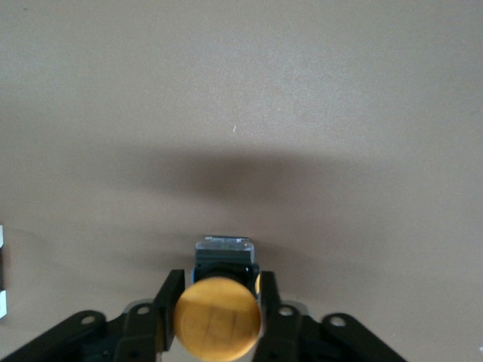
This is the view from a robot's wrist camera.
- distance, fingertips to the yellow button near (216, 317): 37 mm.
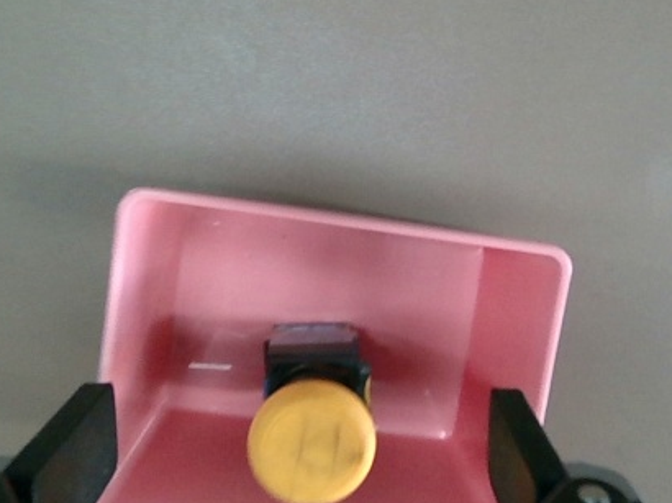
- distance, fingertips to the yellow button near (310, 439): 35 mm.
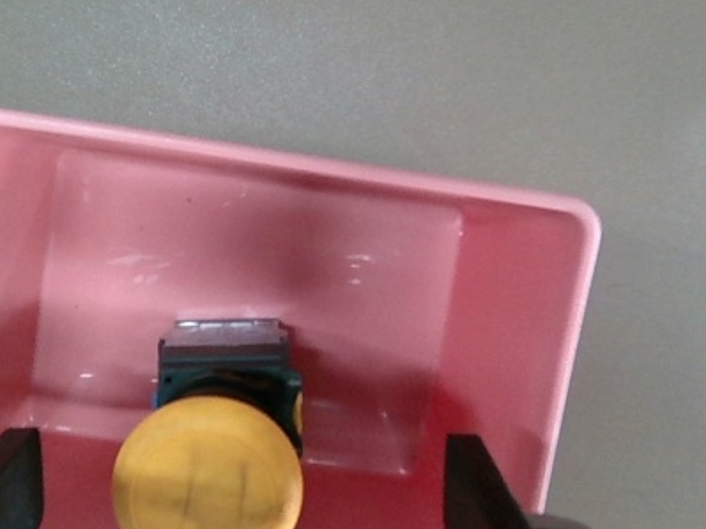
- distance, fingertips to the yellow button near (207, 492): 27 mm.
